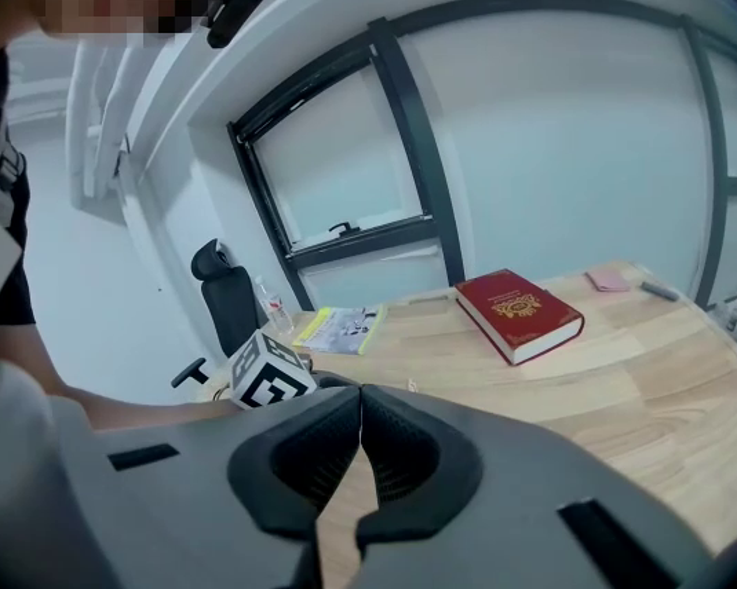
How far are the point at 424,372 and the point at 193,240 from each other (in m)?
1.40

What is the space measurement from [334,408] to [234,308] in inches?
43.16

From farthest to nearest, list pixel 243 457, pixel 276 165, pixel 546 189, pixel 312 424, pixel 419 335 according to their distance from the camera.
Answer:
pixel 276 165, pixel 546 189, pixel 419 335, pixel 312 424, pixel 243 457

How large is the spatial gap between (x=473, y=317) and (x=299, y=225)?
3.390 feet

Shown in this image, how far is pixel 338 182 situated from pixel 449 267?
2.213ft

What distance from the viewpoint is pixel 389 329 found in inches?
22.30

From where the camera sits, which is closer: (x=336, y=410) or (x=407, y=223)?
(x=336, y=410)

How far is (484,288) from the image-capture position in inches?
19.29

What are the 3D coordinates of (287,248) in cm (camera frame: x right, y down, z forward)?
(-48.6, -27.3, 116.8)

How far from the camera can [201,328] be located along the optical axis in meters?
1.25

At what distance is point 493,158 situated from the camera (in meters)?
0.68

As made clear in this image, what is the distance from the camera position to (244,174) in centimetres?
95.6

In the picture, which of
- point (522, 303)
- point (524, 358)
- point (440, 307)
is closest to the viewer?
point (524, 358)

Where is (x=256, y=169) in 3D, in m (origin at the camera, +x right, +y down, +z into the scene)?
(-0.632, -0.701, 0.970)

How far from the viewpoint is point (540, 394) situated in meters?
0.26

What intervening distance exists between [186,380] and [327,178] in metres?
1.64

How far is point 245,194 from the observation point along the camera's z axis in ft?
3.21

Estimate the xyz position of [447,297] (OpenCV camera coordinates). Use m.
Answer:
(0.238, 0.012, 0.609)

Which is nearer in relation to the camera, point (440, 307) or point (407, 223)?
point (440, 307)

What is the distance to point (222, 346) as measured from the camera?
1.08 m

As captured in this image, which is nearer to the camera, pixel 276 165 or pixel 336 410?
pixel 336 410

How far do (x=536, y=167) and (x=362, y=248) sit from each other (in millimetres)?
871

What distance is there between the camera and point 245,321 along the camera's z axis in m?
0.93
